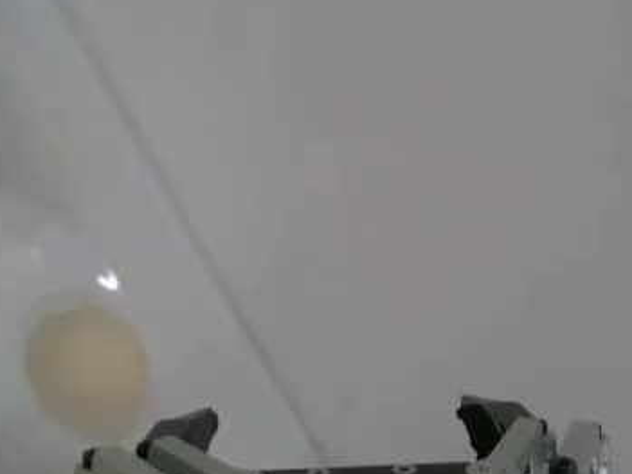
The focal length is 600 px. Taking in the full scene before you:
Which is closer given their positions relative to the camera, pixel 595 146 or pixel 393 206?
pixel 595 146

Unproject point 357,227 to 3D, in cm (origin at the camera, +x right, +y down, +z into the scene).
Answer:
(3.9, -0.8, 57.4)

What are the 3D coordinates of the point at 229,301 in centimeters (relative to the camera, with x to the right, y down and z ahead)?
(-9.4, 7.1, 63.7)

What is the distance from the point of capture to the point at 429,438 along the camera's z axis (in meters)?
0.580

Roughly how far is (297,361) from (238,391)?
83mm

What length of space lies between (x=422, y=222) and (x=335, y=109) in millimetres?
133

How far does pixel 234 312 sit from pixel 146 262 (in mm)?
128

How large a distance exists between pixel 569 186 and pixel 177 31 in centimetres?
40.3

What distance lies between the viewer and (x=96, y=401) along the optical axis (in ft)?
1.291

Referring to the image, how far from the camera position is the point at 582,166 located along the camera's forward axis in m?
0.500

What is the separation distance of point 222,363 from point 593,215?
0.357 meters

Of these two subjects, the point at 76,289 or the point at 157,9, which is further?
the point at 157,9

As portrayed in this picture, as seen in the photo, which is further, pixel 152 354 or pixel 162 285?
pixel 162 285

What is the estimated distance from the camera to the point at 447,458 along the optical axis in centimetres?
57.6

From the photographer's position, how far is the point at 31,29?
1.921 feet

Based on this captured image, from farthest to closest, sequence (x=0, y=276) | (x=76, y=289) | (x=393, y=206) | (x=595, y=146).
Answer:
(x=393, y=206), (x=595, y=146), (x=76, y=289), (x=0, y=276)

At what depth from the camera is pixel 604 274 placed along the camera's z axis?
1.657ft

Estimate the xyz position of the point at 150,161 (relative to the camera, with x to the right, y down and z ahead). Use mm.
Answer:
(-179, -81, 645)

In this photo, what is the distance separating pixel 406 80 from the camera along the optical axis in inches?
21.23

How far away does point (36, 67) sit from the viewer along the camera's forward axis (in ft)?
1.831

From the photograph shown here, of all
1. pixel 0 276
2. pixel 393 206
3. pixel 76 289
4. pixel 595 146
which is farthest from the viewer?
pixel 393 206

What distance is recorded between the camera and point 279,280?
0.612 m

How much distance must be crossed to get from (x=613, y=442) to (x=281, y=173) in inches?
15.49
